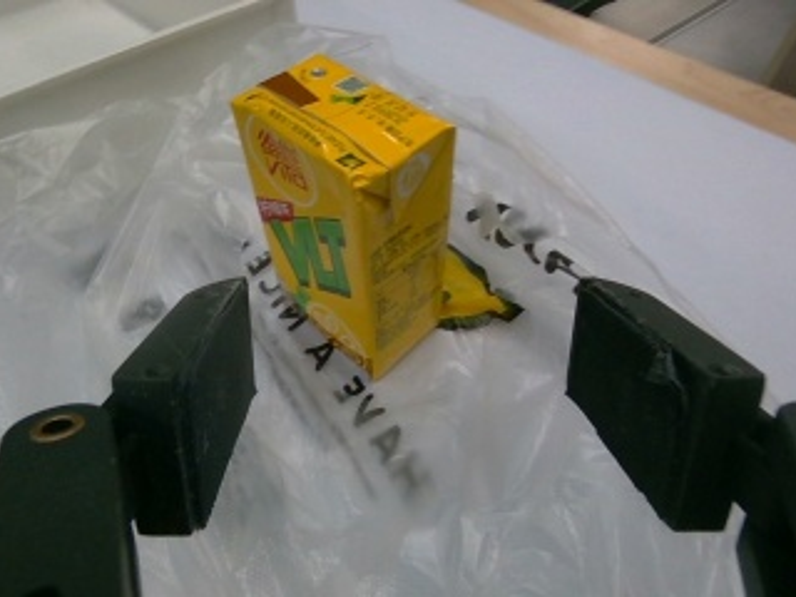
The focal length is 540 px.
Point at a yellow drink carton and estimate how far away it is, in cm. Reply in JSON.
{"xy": [354, 205], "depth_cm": 15.5}
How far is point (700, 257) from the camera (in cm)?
26.6
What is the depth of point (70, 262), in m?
0.237
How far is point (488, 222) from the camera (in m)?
0.248
